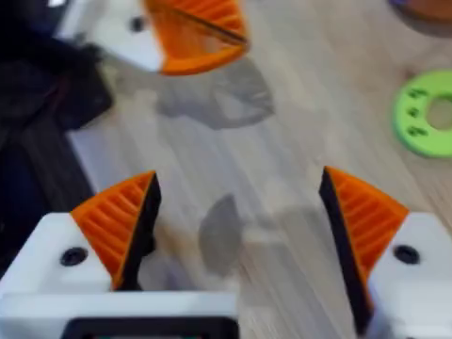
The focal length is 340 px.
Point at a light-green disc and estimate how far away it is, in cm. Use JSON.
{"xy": [451, 85], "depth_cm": 34.4}
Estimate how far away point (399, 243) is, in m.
0.121
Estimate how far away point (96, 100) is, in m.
0.426
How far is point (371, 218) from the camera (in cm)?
13.9
